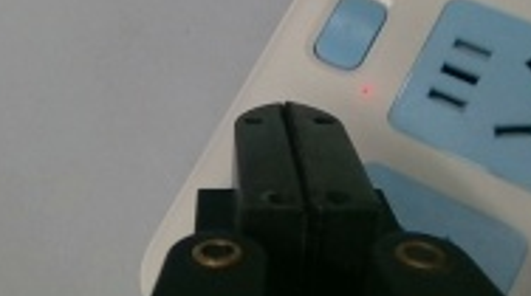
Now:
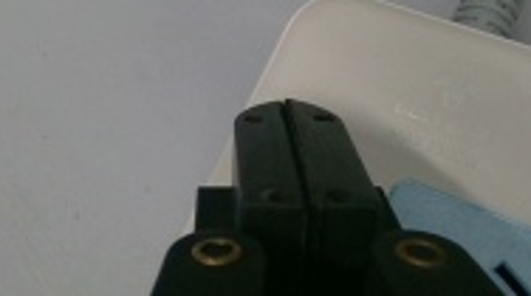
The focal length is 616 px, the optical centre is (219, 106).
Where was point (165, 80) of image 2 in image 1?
out of view
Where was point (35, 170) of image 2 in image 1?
out of view
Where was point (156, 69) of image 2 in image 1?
out of view
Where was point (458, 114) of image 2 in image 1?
out of view
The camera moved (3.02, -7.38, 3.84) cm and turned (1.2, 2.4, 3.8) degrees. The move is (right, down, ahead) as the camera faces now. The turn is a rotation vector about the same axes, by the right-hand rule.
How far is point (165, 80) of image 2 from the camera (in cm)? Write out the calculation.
Match in image 1: out of view, so can't triangulate
Estimated depth ≈ 15.7 cm
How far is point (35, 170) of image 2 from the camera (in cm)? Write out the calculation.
Match in image 1: out of view, so can't triangulate
Estimated depth ≈ 15.5 cm
